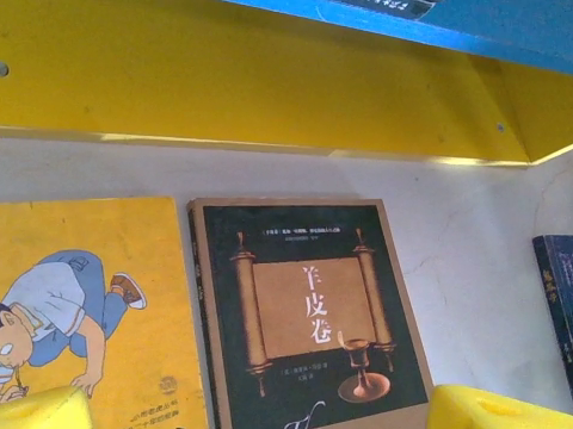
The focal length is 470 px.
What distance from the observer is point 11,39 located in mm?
263

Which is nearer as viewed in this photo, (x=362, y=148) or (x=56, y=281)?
(x=56, y=281)

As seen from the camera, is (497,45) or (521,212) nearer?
(497,45)

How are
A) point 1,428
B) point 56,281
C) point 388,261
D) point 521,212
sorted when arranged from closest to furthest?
point 1,428
point 56,281
point 388,261
point 521,212

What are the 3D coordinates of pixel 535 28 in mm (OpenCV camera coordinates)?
(135, -102, 269)

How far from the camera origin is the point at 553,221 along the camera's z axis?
1.565ft

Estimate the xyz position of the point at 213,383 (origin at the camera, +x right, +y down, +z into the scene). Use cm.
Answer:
(-4.1, 9.4, 25.5)

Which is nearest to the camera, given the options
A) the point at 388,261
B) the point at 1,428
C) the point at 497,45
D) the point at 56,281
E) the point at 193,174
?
the point at 1,428

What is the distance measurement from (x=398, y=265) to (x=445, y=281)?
6.2 cm

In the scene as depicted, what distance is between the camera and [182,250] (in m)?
0.265

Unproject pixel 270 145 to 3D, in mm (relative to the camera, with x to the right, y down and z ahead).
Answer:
(-12, -48, 332)

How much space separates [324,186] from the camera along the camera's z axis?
1.153 feet

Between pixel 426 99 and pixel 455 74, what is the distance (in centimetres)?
5.7

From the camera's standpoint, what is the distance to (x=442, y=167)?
0.422 m

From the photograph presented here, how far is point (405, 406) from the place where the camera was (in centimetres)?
30.1

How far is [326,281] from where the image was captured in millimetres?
309

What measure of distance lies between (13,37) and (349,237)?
0.797 feet

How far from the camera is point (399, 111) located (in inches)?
16.06

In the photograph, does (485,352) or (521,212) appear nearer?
(485,352)

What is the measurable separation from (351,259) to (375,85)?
0.537ft

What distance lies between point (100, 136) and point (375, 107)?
223 millimetres

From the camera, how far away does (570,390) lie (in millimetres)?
407

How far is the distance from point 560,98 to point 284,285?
332 mm
